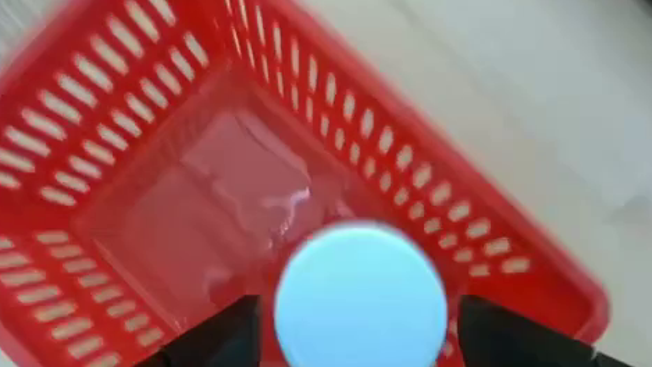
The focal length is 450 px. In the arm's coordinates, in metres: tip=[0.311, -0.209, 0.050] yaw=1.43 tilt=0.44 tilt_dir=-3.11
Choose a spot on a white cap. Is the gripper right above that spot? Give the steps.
White cap: pixel (360, 294)
Going straight down, the gripper lands at: (357, 312)
Offset right in the image ≈ 0.001 m
Offset up in the image ≈ 0.005 m
Image right, in the arm's axes = (cos(yaw), sin(yaw)) = (cos(1.43), sin(1.43)) = (0.140, 0.990)
Image up, in the arm's axes = (-sin(yaw), cos(yaw)) = (-0.990, 0.140)
Move = offset right × image right + offset up × image up = 0.001 × (0.140, 0.990) + 0.005 × (-0.990, 0.140) = (-0.005, 0.002) m
Target = tip + move = (0.311, -0.209) + (-0.005, 0.002) = (0.306, -0.207) m
Distance to move = √((-0.005)² + 0.002²) = 0.005 m
Lined up (within 0.02 m)? 0.005 < 0.02, so yes
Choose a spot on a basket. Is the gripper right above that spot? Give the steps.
Basket: pixel (188, 131)
Going straight down, the gripper lands at: (357, 312)
Offset right in the image ≈ -0.061 m
Offset up in the image ≈ 0.061 m
Image right, in the arm's axes = (cos(yaw), sin(yaw)) = (cos(1.43), sin(1.43)) = (0.140, 0.990)
Image up, in the arm's axes = (-sin(yaw), cos(yaw)) = (-0.990, 0.140)
Move = offset right × image right + offset up × image up = -0.061 × (0.140, 0.990) + 0.061 × (-0.990, 0.140) = (-0.069, -0.052) m
Target = tip + move = (0.311, -0.209) + (-0.069, -0.052) = (0.242, -0.261) m
Distance to move = √((-0.069)² + (-0.052)²) = 0.086 m
Lined up (within 0.02 m)? 0.086 ≥ 0.02, so no
